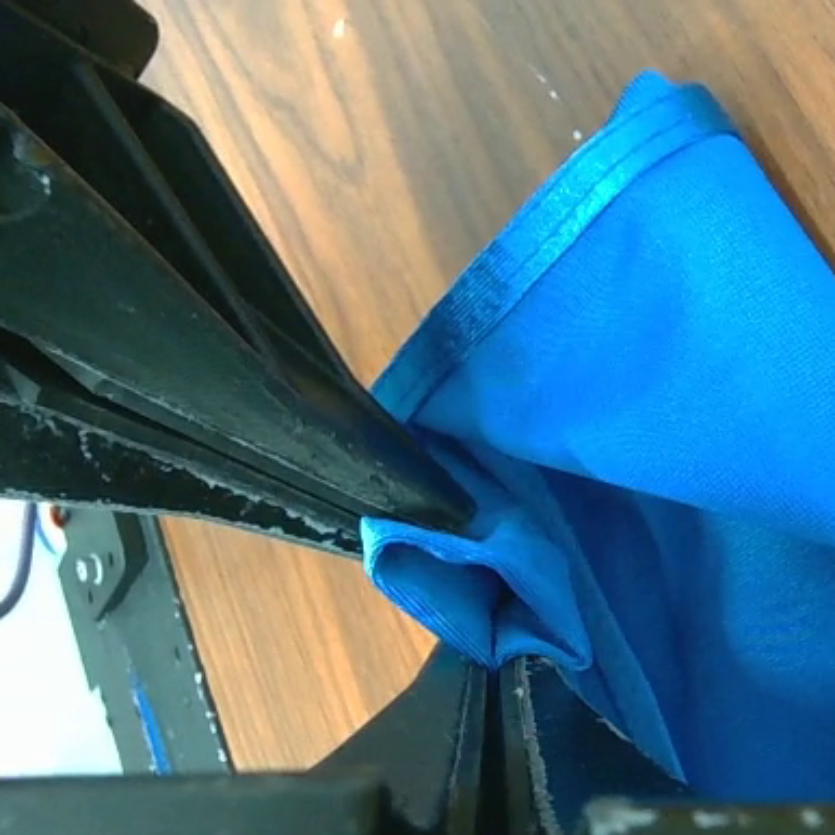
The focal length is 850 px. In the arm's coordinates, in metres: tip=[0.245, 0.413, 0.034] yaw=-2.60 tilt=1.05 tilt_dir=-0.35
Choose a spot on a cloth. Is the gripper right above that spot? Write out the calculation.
Cloth: at (734, 526)
Going straight down, the gripper lands at: (573, 615)
Error right in the picture: about 0.040 m
Error up in the picture: about 0.022 m
Picture right, in the arm's axes = (cos(yaw), sin(yaw)) = (cos(-2.60), sin(-2.60)) = (-0.857, -0.516)
Picture up, in the arm's axes = (-sin(yaw), cos(yaw)) = (0.516, -0.857)
Move = error right * picture right + error up * picture up = 0.040 * (-0.857, -0.516) + 0.022 * (0.516, -0.857) = (-0.023, -0.039) m
Goal = tip + move = (0.245, 0.413) + (-0.023, -0.039) = (0.222, 0.374) m
Distance to move = sqrt((-0.023)^2 + (-0.039)^2) = 0.045 m
Lined up (within 0.02 m)? 0.045 >= 0.02, so no
